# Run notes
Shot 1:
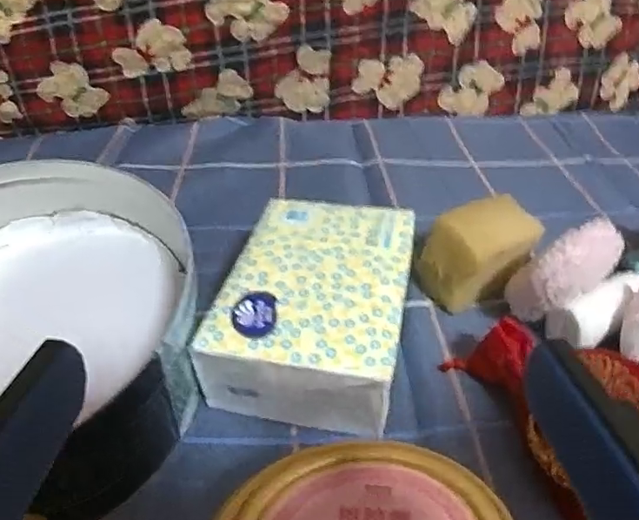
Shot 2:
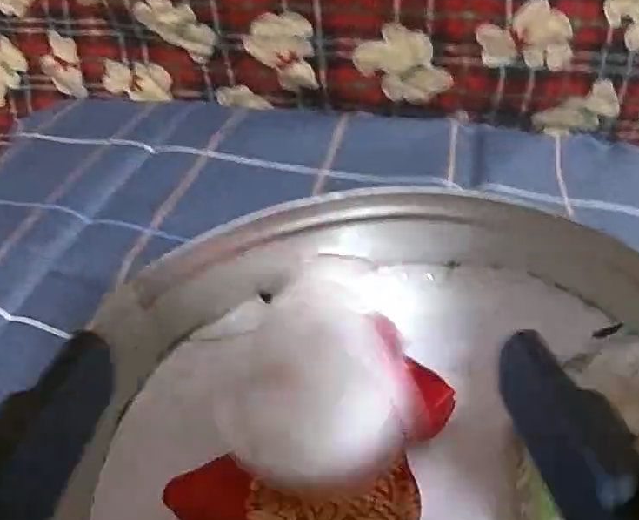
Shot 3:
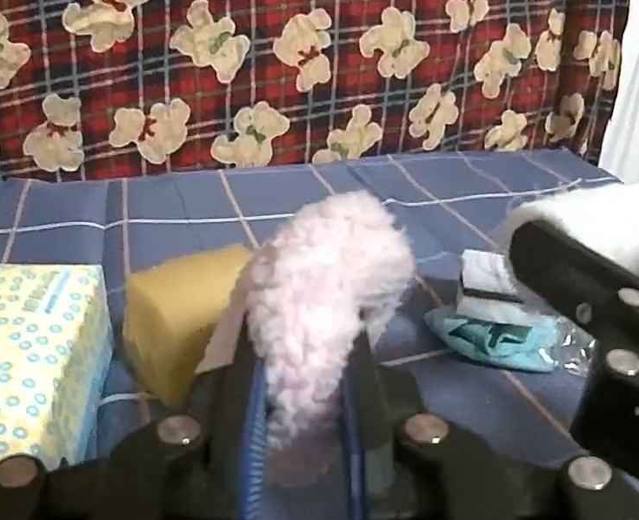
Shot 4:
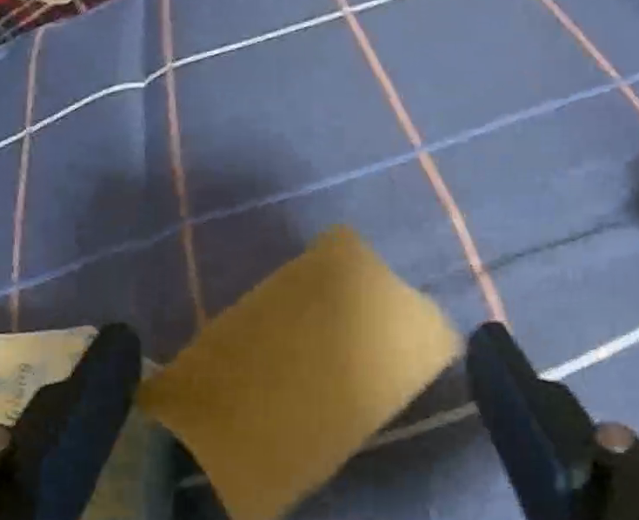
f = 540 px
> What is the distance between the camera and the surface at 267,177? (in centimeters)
19.9
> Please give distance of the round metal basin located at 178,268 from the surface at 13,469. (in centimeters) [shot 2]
14.8
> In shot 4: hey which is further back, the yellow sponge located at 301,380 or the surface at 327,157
surface at 327,157
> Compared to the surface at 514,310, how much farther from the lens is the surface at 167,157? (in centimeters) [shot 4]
5.8
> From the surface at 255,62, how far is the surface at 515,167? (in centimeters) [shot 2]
22.7
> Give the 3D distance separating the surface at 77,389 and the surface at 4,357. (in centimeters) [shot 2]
18.8
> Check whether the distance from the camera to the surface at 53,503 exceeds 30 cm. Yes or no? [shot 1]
no
